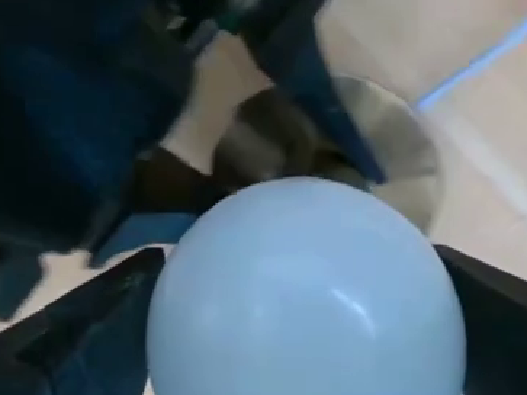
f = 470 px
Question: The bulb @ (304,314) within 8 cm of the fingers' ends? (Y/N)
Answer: Y.

